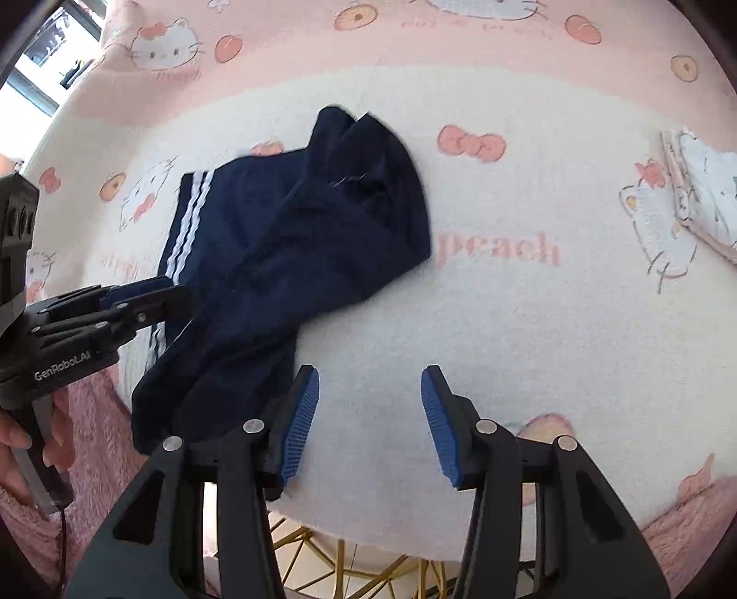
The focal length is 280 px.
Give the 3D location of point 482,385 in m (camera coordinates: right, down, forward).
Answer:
(0.070, 0.048, 0.161)

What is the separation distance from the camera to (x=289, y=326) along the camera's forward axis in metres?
0.187

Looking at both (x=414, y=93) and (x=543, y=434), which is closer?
(x=543, y=434)

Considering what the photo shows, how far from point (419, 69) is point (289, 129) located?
0.171m

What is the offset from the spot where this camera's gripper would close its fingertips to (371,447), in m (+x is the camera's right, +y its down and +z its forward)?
(0.002, 0.053, 0.039)

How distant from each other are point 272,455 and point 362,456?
11.7 centimetres

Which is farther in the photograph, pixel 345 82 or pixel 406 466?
pixel 345 82

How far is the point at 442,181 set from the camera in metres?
0.201

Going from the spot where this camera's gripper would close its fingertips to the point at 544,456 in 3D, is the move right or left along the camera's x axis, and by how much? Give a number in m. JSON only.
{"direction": "right", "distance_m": 0.050}

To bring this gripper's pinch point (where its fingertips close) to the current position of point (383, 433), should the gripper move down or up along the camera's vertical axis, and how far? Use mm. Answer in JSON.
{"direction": "down", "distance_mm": 43}

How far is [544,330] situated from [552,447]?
114 mm

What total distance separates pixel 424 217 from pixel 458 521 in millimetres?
210

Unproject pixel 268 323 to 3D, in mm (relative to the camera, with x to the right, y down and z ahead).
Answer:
(-66, 10, 183)

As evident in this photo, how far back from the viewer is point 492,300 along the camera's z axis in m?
0.172

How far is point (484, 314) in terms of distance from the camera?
0.171m

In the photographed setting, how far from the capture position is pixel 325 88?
0.894 feet

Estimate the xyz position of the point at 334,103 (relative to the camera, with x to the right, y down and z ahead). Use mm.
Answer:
(-38, -231, 259)

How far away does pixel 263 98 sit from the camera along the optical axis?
0.305 meters

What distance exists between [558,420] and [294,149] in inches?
12.52

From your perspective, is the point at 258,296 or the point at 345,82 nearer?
the point at 258,296

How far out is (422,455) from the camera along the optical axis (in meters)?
0.159

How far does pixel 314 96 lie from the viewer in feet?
0.893

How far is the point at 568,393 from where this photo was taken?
0.143 m

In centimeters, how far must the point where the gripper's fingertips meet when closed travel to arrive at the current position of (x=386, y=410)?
5.2

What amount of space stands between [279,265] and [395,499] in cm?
17.6
